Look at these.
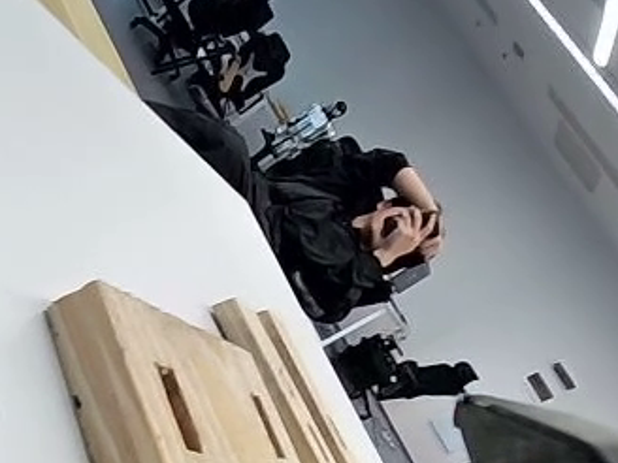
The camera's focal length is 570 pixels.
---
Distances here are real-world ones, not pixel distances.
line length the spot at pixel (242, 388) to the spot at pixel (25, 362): 12 centimeters
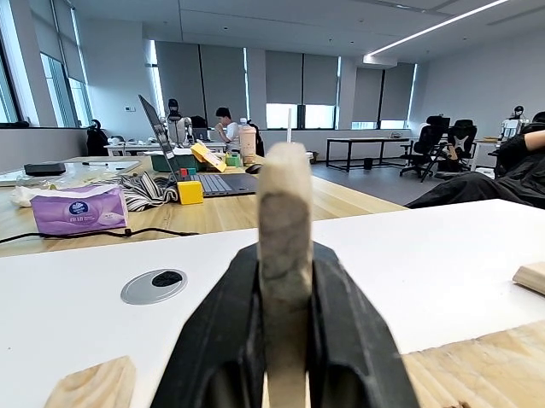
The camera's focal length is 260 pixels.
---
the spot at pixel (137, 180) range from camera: 58 centimeters
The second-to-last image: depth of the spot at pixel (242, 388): 27 centimeters
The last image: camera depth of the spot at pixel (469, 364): 12 centimeters
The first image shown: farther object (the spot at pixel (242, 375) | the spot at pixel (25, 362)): the spot at pixel (242, 375)
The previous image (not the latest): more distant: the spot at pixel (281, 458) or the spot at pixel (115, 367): the spot at pixel (281, 458)
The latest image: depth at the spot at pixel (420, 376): 11 centimeters
